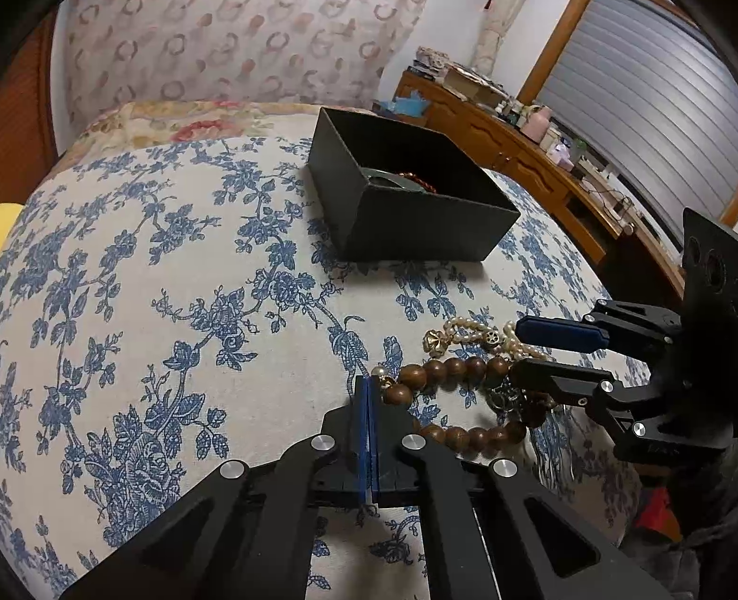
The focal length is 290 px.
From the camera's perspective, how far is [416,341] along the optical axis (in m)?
0.161

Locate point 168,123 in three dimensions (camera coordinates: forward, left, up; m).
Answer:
(0.737, 0.737, 0.663)

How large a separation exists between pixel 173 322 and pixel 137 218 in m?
0.095

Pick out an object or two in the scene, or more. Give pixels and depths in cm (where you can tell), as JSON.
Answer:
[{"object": "pearl strand", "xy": [467, 328]}, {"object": "black open box", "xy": [405, 208], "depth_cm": 15.4}, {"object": "wooden dresser", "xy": [532, 150], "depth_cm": 112.5}, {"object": "brown wooden bead bracelet", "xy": [455, 368]}]

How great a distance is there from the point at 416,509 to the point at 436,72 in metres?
2.238

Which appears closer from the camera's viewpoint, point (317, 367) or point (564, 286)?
point (317, 367)

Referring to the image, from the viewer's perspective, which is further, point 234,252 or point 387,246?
point 387,246

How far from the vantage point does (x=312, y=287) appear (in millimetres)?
160

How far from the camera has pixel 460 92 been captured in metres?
1.389

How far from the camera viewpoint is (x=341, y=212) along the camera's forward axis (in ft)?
0.555

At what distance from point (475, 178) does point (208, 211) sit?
212 mm

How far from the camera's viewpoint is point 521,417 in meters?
0.144

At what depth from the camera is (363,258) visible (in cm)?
18.3

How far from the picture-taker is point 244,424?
106 millimetres

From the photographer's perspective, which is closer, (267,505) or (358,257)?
(267,505)

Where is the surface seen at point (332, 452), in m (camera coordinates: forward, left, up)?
(0.074, 0.010, -0.043)

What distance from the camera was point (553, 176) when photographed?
42.28 inches

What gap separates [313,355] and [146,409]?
8.4 cm
